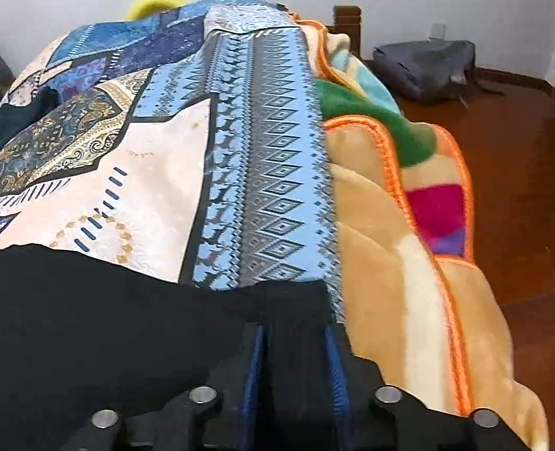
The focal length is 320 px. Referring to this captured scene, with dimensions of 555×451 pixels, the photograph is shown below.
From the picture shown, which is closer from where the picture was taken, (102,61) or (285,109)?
(285,109)

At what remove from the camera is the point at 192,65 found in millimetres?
311

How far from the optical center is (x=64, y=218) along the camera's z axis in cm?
18.3

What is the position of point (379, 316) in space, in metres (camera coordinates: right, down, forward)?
(0.049, 0.043, 0.145)

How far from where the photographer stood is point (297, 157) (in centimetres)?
21.2

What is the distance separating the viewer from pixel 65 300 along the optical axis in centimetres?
13.4

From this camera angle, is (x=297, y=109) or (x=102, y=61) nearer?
(x=297, y=109)

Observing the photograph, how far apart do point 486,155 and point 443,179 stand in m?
1.062

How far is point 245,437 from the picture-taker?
0.200ft

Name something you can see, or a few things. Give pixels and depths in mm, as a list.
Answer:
- pants [67, 328]: 124 mm
- wooden floor [535, 161]: 970 mm
- grey bag [426, 60]: 1075 mm

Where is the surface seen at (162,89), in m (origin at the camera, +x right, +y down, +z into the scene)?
(-0.119, -0.141, 0.297)

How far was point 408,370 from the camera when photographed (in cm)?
12.9

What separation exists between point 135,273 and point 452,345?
16.3 centimetres

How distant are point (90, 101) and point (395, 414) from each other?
14.60 inches

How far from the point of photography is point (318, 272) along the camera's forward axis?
16.4 cm

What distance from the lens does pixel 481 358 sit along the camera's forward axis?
0.428 ft

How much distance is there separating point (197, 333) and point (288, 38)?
1.017ft

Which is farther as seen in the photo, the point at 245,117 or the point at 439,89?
the point at 439,89
